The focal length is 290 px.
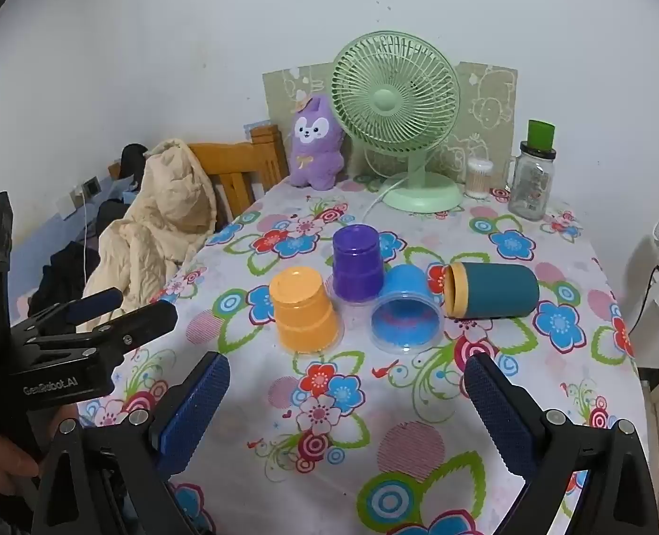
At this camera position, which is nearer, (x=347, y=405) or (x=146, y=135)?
(x=347, y=405)

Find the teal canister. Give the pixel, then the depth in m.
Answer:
(493, 290), 0.276 m

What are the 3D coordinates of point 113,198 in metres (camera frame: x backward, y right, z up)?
(-0.913, -0.881, 0.280)

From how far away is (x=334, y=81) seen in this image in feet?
1.34

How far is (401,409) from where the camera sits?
0.786 ft

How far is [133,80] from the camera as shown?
725 mm

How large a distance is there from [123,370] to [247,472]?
235 millimetres

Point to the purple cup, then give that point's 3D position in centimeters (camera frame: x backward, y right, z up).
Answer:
(358, 264), at (-32.3, 3.2, 0.3)

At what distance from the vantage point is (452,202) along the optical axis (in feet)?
1.68

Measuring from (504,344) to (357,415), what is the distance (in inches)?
7.01

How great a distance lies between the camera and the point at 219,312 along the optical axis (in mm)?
376

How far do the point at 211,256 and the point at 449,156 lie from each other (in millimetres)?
541

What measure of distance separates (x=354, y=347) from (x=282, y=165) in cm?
57.9

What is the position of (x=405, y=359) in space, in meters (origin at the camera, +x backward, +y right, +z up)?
(-0.282, 0.078, -0.095)

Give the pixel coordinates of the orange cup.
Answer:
[304,311]

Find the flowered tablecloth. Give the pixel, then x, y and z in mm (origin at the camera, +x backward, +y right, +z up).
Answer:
[396, 446], at (-212, 56, -155)

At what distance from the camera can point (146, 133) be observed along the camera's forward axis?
86.5 cm

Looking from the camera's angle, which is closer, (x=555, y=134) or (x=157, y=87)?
(x=555, y=134)

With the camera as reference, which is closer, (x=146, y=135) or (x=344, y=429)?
(x=344, y=429)

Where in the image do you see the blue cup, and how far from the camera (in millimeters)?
(405, 311), 309 millimeters

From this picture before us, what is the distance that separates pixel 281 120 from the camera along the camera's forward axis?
2.240 feet

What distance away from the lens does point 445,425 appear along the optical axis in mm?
217
